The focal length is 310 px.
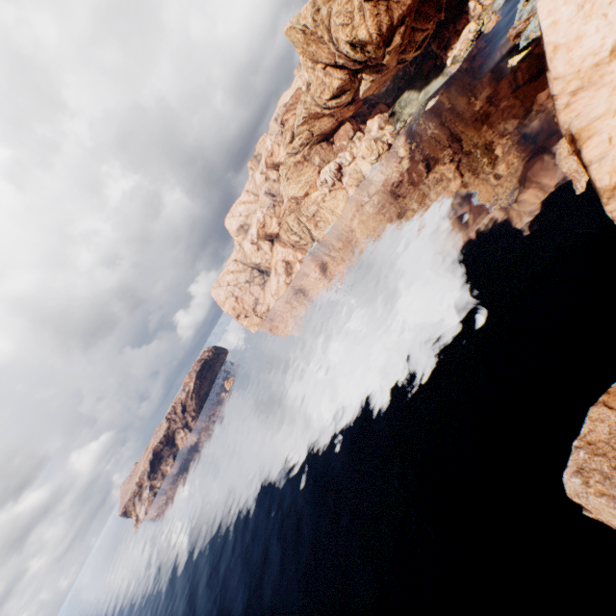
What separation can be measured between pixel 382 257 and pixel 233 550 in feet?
208

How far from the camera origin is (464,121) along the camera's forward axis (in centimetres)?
6438

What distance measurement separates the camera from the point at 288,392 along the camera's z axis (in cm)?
7262

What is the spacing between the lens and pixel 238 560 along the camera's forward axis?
53.3 metres

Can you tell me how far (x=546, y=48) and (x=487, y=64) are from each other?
6782 cm

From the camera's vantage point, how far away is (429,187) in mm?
62812

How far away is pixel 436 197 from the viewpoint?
190 feet

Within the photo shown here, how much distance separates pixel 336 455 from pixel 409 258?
34981mm

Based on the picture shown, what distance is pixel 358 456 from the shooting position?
40.2 meters

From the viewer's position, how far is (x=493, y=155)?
48.7 m

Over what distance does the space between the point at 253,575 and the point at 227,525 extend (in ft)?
64.8

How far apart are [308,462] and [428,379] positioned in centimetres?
2562

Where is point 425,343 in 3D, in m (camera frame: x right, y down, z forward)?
(15.35, 4.57, 40.09)

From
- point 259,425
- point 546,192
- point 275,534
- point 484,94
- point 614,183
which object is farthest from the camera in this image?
point 259,425

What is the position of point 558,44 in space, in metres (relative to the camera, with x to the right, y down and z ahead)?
(15.17, -15.93, 18.64)

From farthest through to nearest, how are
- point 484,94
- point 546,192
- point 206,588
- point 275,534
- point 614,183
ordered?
point 484,94 → point 206,588 → point 275,534 → point 546,192 → point 614,183

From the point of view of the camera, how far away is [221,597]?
5191 centimetres

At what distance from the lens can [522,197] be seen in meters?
38.4

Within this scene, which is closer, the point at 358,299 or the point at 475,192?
the point at 475,192

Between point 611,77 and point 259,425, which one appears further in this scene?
point 259,425

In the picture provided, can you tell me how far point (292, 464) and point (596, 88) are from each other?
5770 centimetres

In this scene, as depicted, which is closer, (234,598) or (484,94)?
(234,598)

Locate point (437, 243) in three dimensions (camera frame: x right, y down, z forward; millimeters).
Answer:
(20884, -10326, 49688)
